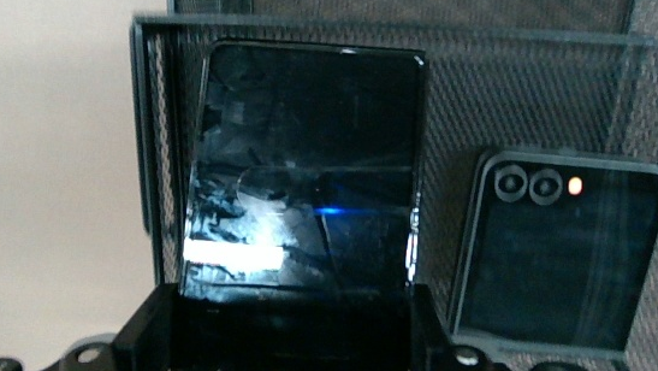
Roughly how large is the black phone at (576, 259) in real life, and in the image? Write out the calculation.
True size ≈ 7.6 cm
Edges: (464, 238), (645, 272)
Size in the image = √((645 − 464)² + (272 − 238)²) = 184 px
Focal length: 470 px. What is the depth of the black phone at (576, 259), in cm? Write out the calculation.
Depth = focal length × true size ÷ size in the image = 470 × 7.6 ÷ 184 = 19.4 cm
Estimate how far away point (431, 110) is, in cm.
29.8
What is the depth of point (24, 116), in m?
0.32
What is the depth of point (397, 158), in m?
0.15
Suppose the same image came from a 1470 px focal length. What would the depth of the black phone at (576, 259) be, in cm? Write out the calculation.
Depth = focal length × true size ÷ size in the image = 1470 × 7.6 ÷ 184 = 60.7 cm
